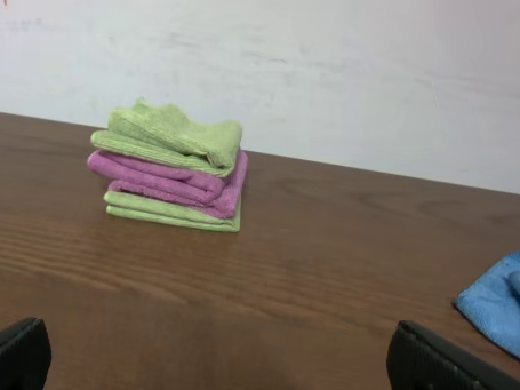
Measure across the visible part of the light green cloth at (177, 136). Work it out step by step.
Real size ≈ 14.0 cm
Edge pixels: (110, 120), (236, 151)
Apparent size = √((236 - 110)² + (151 - 120)²) = 130 px
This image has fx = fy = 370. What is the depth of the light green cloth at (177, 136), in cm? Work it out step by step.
Depth = focal length × real size / apparent size = 370 × 14.0 / 130 = 39.8 cm
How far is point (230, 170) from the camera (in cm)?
39.8
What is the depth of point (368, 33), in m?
0.556
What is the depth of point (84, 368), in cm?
26.2
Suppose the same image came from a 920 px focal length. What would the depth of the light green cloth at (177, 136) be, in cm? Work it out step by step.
Depth = focal length × real size / apparent size = 920 × 14.0 / 130 = 99.1 cm
